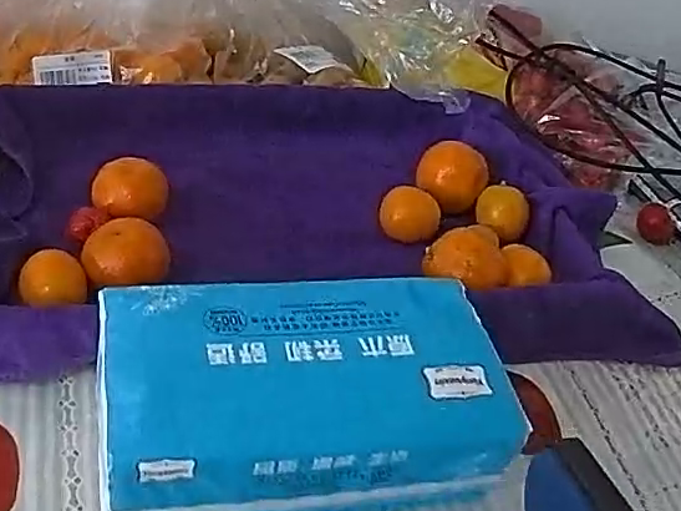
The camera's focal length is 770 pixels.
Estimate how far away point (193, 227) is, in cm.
42.0
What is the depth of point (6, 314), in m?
0.31
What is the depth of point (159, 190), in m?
0.41
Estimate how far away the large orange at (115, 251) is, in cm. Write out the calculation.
Physical size ≈ 4.1 cm
Opposite edges: (81, 251), (168, 251)
Size in the image = 168 - 81 = 87 px
Distance = focal length * physical size / size in the image = 770 * 4.1 / 87 = 36.3 cm
